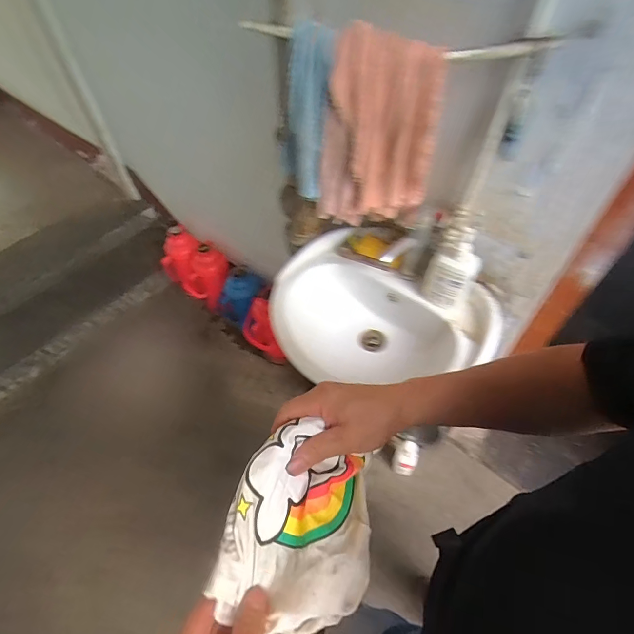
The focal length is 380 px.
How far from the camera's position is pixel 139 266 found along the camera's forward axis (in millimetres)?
2033

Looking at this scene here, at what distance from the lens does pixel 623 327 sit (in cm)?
74.9

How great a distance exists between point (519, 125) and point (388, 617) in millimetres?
934

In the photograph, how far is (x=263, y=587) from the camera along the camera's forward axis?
302mm

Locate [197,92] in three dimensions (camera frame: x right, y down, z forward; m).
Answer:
(-0.387, -0.728, 1.217)

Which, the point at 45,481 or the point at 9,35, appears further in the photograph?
the point at 9,35

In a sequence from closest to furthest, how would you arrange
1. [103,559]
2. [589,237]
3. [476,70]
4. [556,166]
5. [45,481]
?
1. [476,70]
2. [556,166]
3. [589,237]
4. [103,559]
5. [45,481]

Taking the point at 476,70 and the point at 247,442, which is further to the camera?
the point at 247,442

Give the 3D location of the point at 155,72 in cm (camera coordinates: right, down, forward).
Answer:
(-54.3, -82.1, 126.0)

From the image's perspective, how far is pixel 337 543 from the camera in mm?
308

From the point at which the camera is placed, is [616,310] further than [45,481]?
No

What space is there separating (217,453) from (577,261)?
4.355 feet

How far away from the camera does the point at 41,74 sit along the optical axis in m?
1.639

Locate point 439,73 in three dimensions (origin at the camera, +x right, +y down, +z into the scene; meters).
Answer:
(0.184, -0.367, 0.566)

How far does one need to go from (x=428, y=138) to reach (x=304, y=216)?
36.1 centimetres

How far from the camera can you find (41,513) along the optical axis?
4.191 feet

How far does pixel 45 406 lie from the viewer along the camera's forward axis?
1.522m

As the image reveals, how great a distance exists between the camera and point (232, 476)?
144.9 centimetres

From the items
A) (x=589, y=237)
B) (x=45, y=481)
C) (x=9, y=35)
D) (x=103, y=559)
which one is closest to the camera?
(x=589, y=237)

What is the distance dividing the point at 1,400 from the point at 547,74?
2.002 m

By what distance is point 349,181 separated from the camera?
72.1 cm

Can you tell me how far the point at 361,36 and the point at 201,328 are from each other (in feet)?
4.541

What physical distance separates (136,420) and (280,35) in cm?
134.5
